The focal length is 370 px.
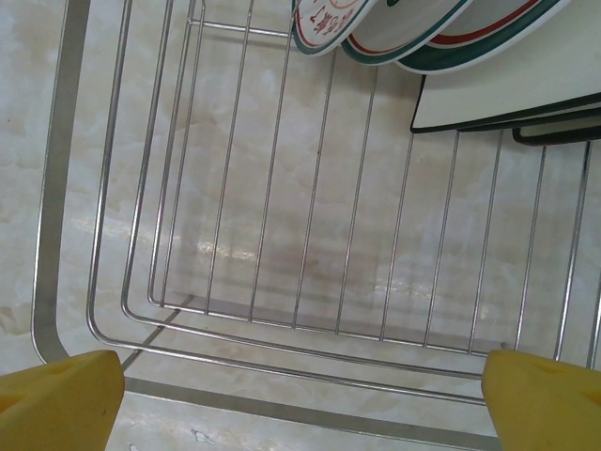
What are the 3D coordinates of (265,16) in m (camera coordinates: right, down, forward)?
(-0.026, -0.159, 0.273)

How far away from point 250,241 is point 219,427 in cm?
14.2

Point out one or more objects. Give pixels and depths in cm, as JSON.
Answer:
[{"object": "round plates", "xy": [376, 23], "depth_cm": 21.8}]

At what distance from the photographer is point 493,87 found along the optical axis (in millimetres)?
193

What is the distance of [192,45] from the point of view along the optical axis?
275 mm

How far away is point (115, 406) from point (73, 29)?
0.535 feet

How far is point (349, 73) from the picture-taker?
272 mm

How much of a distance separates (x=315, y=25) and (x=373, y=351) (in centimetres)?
22.1

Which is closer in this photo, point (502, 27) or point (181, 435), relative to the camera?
point (502, 27)

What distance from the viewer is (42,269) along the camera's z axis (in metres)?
0.164

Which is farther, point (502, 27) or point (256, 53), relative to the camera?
point (256, 53)

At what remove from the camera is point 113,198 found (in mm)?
277

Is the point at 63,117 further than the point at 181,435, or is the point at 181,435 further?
the point at 181,435

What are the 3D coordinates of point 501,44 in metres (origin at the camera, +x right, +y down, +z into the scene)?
(0.088, -0.081, 0.161)

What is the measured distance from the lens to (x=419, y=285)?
0.272 m

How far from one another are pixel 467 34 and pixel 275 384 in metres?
0.256

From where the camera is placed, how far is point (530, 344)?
0.270 meters

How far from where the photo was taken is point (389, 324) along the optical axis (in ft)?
0.894
